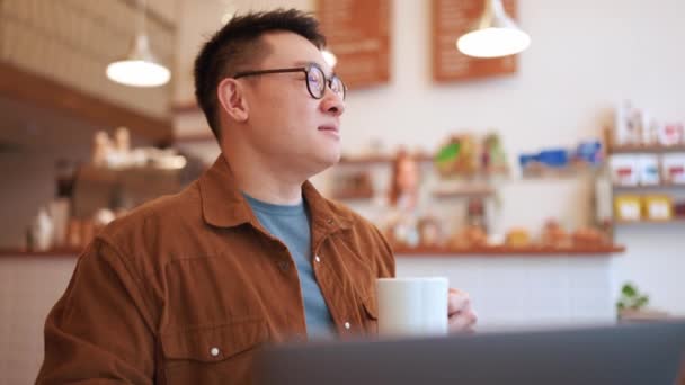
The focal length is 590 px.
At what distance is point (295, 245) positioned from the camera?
1.31m

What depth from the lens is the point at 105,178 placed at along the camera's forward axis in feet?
17.5

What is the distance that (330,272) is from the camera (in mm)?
1280

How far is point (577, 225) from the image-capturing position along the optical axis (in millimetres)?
4734

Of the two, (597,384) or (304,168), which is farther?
(304,168)

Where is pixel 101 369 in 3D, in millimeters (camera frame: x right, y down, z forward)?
(-388, 286, 952)

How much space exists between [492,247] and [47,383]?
6.84 ft

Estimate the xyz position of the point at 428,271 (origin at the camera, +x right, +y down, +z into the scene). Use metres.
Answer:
(0.42, 0.38, 2.84)

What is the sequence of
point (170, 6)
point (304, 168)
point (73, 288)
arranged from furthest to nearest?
point (170, 6) > point (304, 168) > point (73, 288)

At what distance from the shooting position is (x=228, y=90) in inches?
56.7

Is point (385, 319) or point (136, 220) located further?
point (136, 220)

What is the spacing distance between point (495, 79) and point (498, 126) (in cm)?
41

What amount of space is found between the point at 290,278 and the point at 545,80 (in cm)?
427

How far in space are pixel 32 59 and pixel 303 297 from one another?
184 inches

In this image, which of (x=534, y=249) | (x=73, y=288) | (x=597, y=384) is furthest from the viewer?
(x=534, y=249)

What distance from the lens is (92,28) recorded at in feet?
18.7

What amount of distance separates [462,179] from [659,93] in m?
1.68

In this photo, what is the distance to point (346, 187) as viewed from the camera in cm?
518

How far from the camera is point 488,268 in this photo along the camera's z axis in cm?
272

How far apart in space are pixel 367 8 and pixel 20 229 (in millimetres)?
4618

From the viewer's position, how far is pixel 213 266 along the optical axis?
115cm

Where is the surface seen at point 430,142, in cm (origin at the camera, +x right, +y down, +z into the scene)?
(76, -43, 509)
